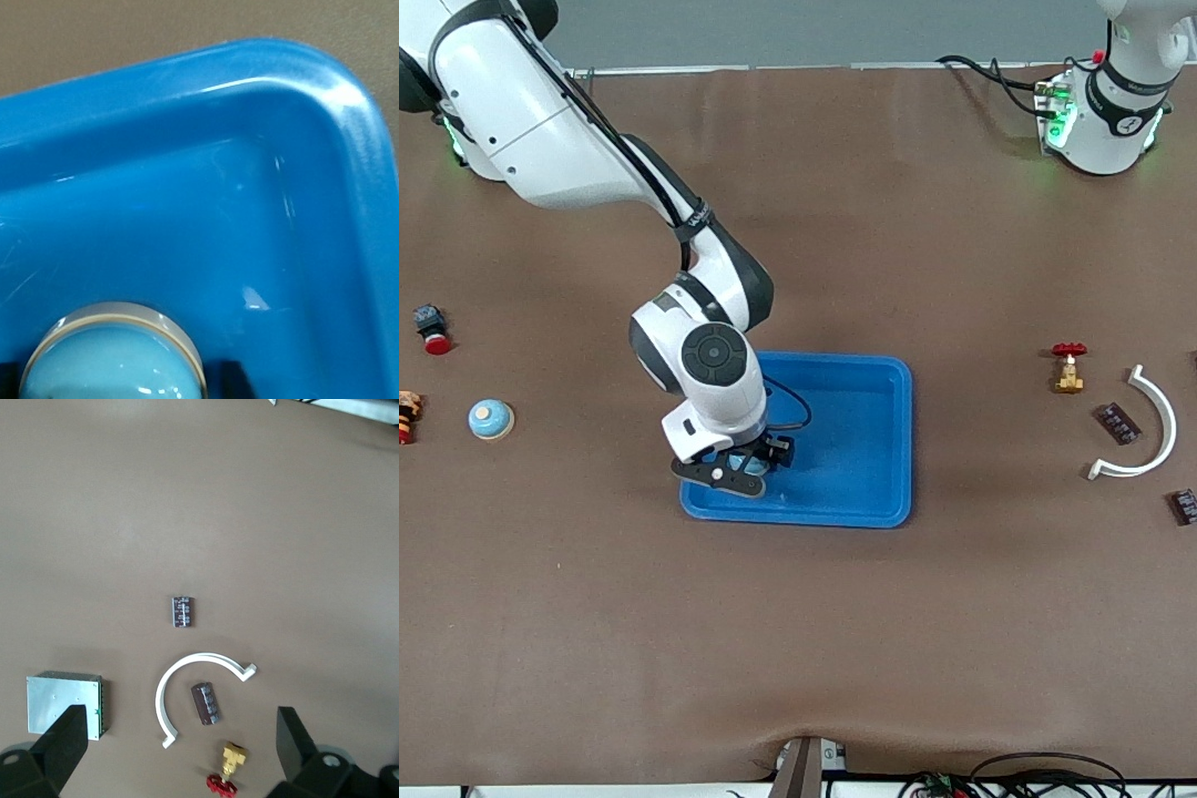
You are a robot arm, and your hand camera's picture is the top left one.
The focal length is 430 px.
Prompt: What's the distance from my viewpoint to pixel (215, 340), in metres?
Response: It's roughly 0.152m from the lens.

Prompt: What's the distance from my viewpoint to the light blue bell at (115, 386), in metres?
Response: It's roughly 0.119m from the lens.

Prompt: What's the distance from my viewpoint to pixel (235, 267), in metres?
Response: It's roughly 0.152m from the lens.

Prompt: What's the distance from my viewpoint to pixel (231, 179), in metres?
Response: It's roughly 0.150m from the lens.

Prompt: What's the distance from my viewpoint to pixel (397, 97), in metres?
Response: It's roughly 0.157m from the lens.

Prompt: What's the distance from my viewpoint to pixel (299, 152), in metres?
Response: It's roughly 0.140m from the lens.

